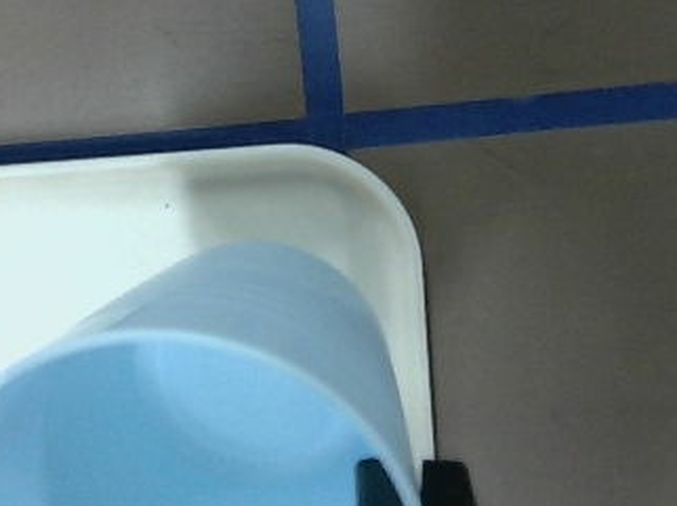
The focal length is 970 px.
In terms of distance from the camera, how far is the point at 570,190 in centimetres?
26.4

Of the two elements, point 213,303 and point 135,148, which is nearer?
point 213,303

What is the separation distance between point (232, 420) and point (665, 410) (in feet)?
0.44

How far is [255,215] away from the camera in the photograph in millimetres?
263

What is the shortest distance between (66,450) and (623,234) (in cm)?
15.7

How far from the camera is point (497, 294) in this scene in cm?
27.3

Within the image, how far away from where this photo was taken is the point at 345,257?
267 mm

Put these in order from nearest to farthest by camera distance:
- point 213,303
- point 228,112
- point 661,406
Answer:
point 213,303
point 228,112
point 661,406

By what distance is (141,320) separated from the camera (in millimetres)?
153

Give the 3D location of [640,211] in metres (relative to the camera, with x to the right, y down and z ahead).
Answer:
(0.082, -0.012, 0.265)

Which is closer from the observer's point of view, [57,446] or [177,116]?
[57,446]

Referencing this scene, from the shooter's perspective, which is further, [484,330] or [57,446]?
[484,330]

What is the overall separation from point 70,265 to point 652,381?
0.546 feet

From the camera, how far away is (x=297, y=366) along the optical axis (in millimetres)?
143

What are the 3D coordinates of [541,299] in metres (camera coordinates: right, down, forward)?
(0.057, 0.013, 0.273)

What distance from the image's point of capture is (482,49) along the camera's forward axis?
0.828ft

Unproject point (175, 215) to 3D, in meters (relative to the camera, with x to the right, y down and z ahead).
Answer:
(-0.044, -0.010, 0.264)

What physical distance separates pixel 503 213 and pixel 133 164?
100 mm

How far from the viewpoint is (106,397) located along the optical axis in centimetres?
20.5

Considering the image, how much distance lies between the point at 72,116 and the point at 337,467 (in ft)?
0.39

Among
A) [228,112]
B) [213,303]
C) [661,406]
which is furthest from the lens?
[661,406]

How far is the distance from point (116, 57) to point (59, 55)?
1.5cm

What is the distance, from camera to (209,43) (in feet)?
0.83
